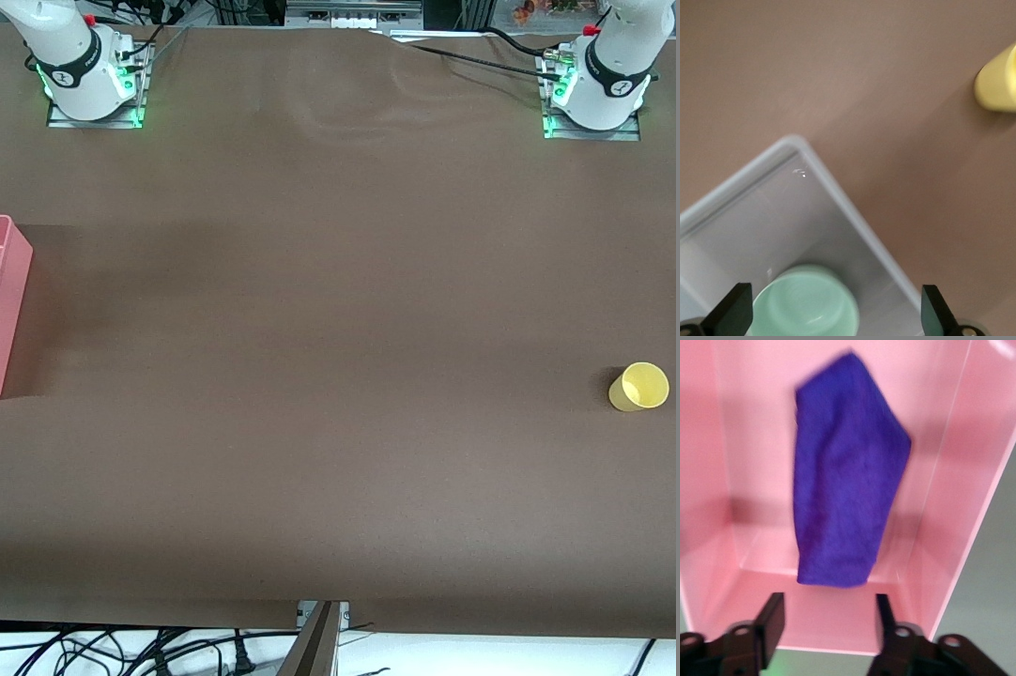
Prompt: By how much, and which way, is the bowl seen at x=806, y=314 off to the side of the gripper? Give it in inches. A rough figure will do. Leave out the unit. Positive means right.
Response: -2

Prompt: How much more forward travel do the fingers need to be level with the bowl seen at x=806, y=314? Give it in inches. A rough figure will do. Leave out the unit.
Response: 7

